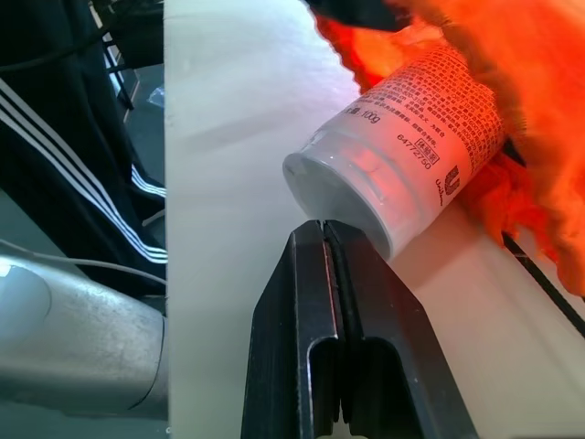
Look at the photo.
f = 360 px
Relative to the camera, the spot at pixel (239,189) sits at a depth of 14.0 cm.
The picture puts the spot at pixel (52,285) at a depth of 24.4 cm.
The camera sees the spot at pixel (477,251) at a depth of 11.3 cm.
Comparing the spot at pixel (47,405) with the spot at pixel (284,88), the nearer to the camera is the spot at pixel (284,88).
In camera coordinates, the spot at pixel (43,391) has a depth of 23.8 cm.
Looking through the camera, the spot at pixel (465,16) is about 8.5 cm away.
